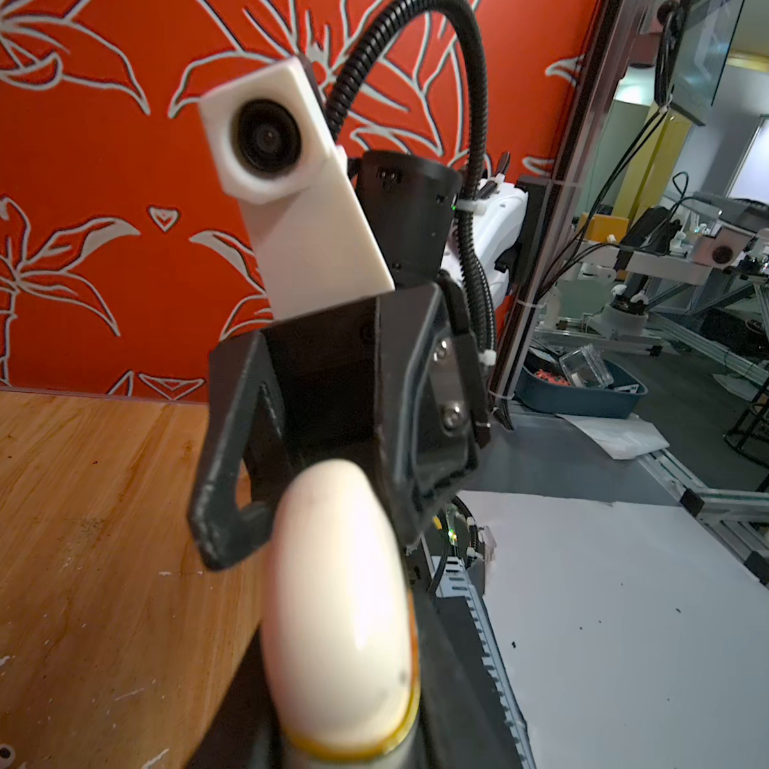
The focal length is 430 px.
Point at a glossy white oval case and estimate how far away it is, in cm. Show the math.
Location: (339, 644)
Edges: (262, 622), (410, 599)
Size in pixels = √((410 − 262)² + (622 − 599)²) = 150 px
True size ≈ 2.3 cm
Distance = focal length × true size ÷ size in pixels = 430 × 2.3 ÷ 150 = 6.6 cm
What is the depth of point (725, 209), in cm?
48.0
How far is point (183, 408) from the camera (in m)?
0.670
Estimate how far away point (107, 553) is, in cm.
43.7
